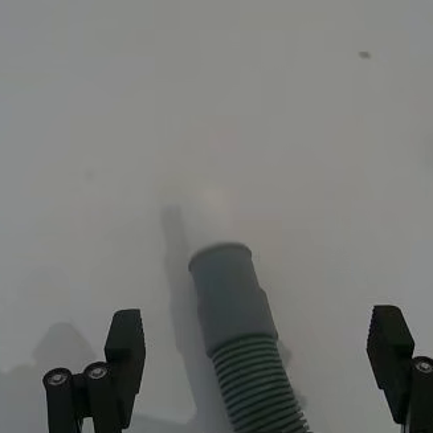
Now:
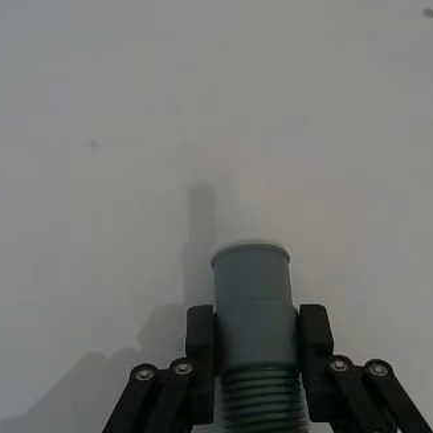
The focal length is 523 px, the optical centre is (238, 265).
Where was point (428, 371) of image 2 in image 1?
hidden
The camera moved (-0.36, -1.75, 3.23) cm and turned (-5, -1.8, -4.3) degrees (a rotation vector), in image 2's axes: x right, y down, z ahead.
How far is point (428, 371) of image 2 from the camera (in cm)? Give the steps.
In image 1: hidden, so can't triangulate
Depth by eye: about 17.9 cm
